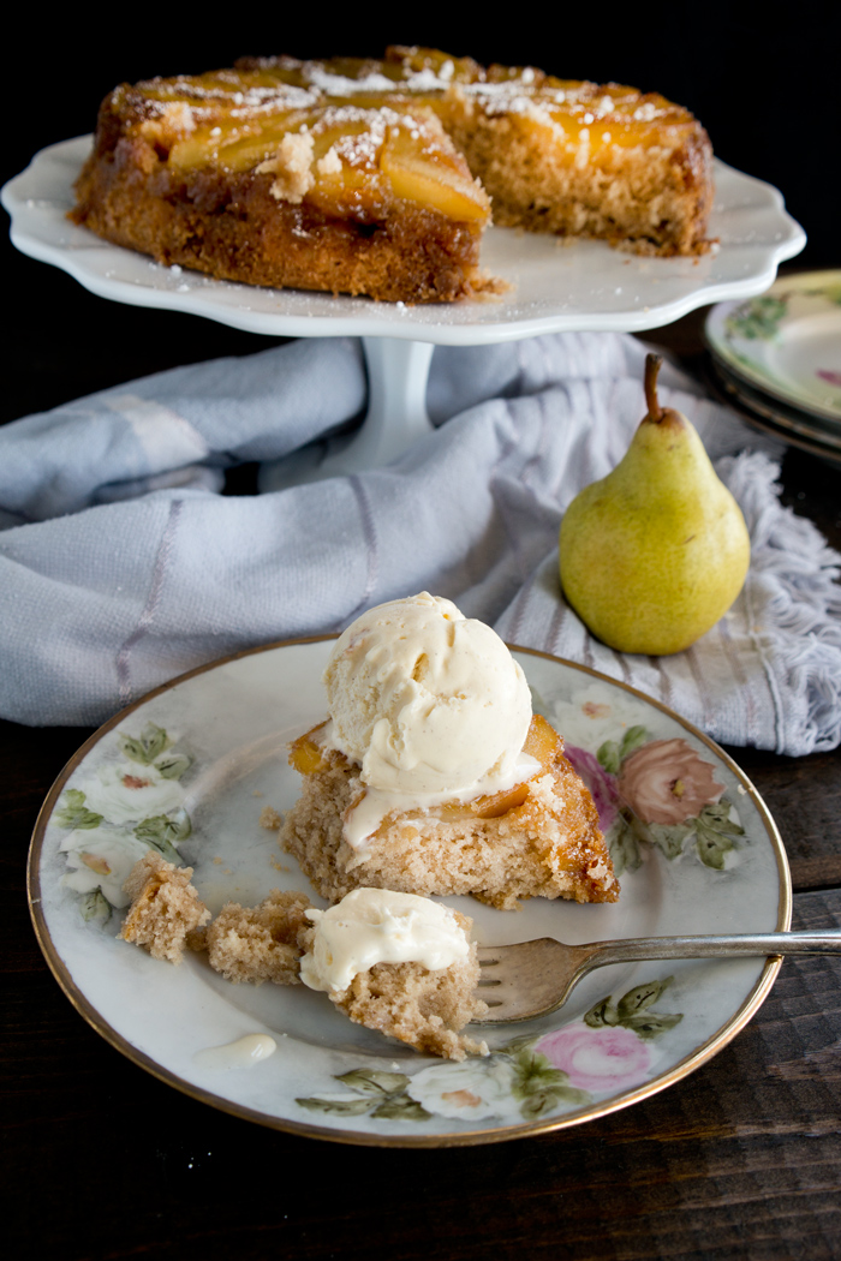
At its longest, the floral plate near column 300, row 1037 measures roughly 20.1 cm.
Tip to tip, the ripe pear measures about 9.6 cm.
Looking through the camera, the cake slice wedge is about 43.2 cm away.
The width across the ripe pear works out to 6.1 cm.
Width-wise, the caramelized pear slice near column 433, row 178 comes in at 2.1 cm.
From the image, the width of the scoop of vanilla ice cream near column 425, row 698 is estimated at 5.3 cm.
